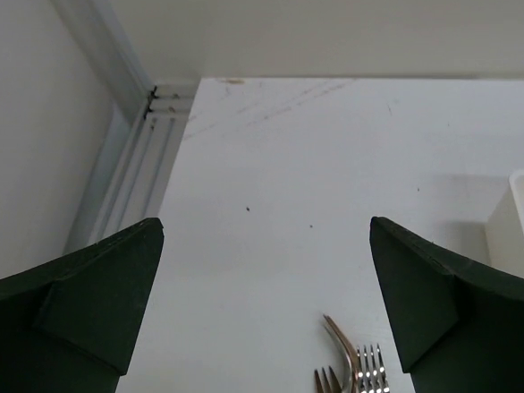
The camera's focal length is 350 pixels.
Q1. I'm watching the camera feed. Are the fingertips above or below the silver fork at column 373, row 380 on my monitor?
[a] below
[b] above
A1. [b]

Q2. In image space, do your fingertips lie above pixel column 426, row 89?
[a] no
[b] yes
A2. [a]

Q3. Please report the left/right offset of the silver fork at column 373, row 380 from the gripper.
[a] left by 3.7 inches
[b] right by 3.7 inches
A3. [b]

